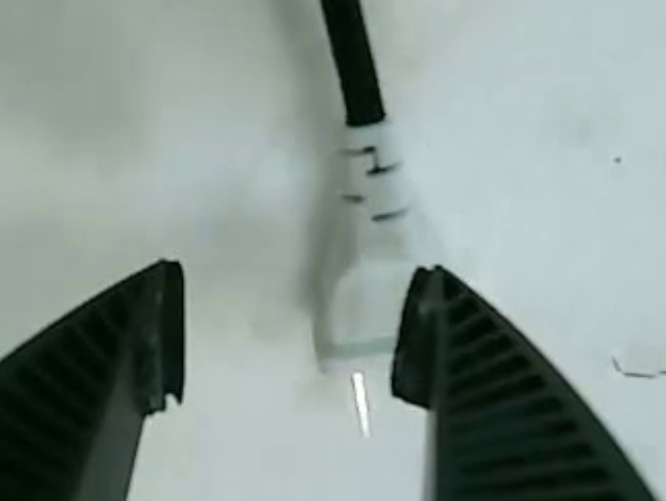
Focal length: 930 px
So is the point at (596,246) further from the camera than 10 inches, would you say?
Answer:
no
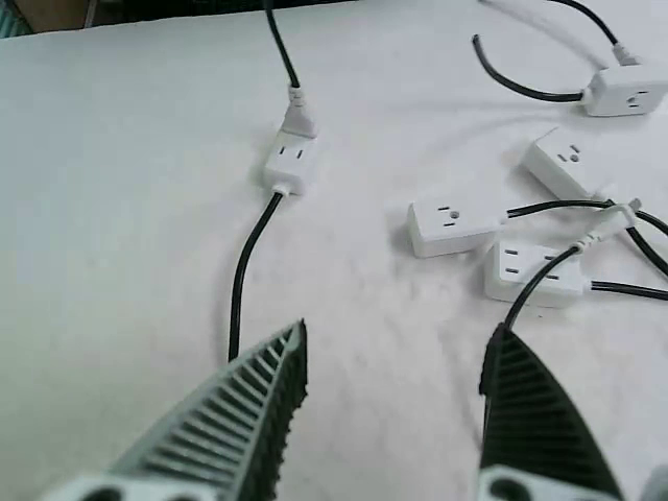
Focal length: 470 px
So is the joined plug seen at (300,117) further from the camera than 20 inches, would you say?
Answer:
no
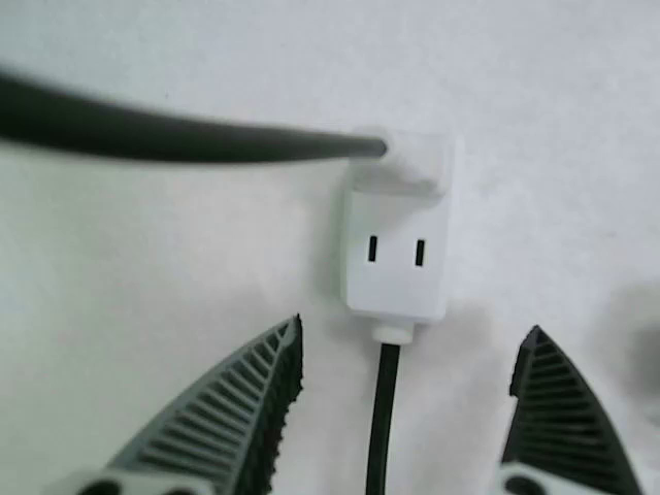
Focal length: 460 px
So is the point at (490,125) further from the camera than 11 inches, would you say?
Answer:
no
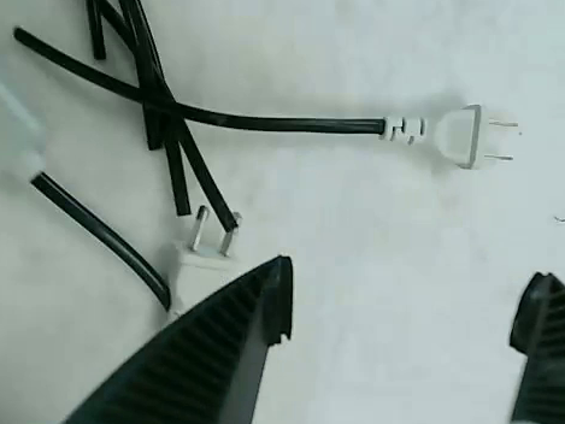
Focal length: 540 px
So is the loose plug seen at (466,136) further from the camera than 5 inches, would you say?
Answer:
yes
